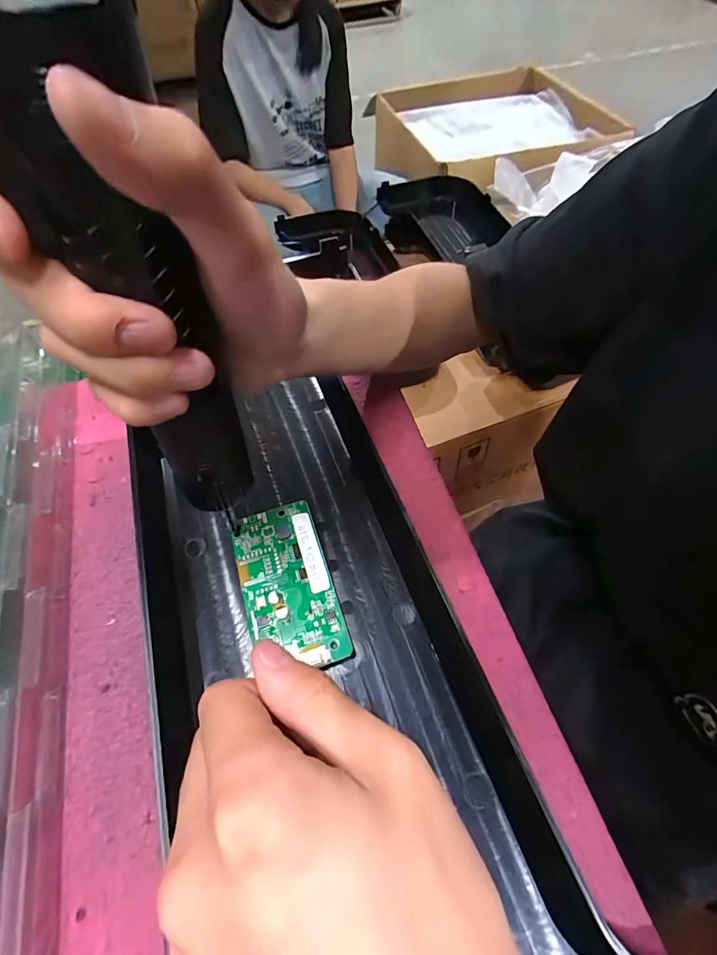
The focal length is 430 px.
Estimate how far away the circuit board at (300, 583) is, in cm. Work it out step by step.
Edge pixels: (268, 509), (318, 668)
True span ≈ 9.1 cm
Span in the image = √((318 − 268)² + (668 − 509)²) = 167 px
Depth = focal length × true span ÷ span in the image = 430 × 9.1 ÷ 167 = 23.4 cm
